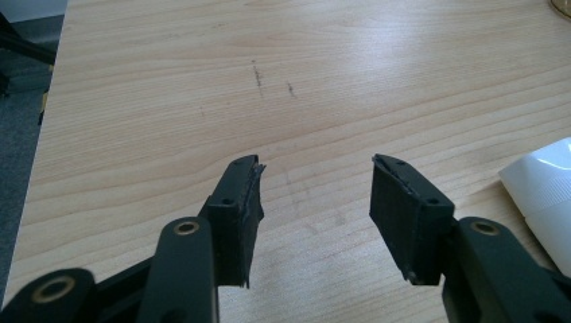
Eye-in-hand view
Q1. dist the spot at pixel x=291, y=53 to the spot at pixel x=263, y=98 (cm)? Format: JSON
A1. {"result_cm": 5.4}

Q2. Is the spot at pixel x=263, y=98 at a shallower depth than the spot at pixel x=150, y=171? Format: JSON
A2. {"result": false}

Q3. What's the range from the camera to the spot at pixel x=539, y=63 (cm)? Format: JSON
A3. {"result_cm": 22.0}

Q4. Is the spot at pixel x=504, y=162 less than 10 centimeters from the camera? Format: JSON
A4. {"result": false}

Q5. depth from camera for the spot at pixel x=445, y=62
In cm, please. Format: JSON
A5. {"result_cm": 22.3}

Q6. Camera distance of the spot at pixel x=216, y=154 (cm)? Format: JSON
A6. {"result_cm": 18.0}

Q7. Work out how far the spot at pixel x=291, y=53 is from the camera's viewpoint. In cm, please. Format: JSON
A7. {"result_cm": 23.1}

